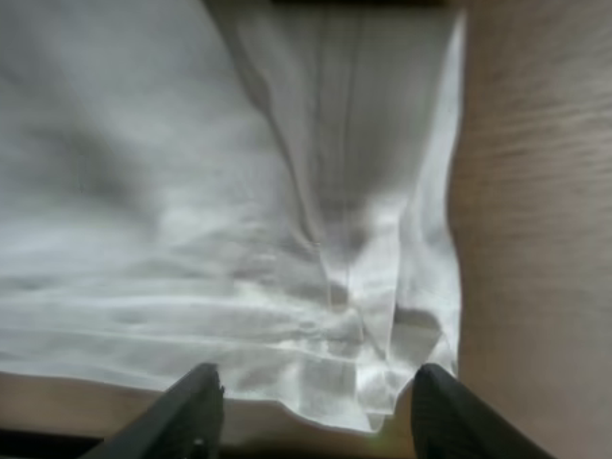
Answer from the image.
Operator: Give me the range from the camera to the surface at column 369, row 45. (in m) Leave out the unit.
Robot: 0.075
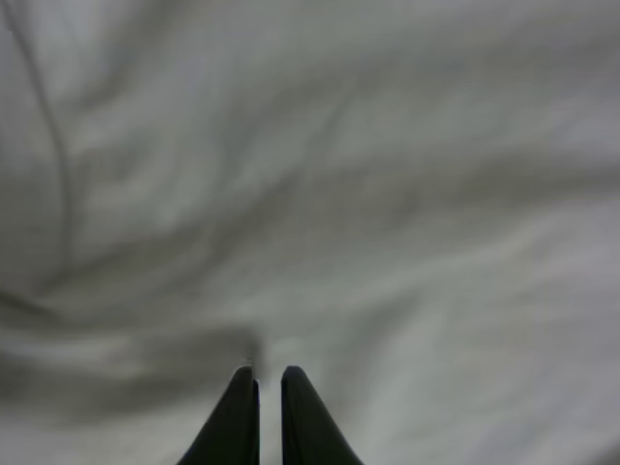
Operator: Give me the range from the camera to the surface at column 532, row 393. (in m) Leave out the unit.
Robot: 0.126
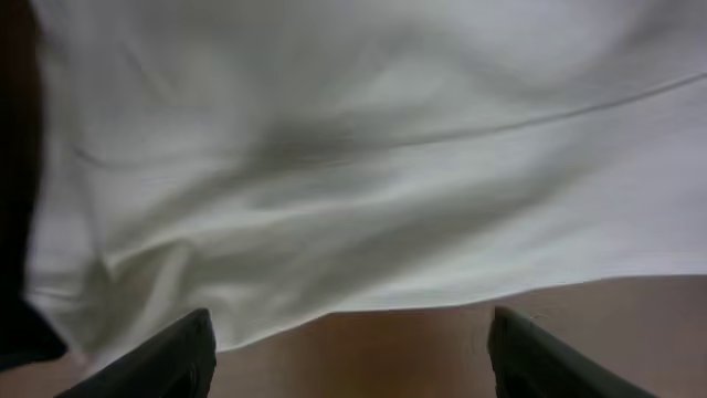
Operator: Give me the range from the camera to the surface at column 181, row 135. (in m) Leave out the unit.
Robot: 0.104
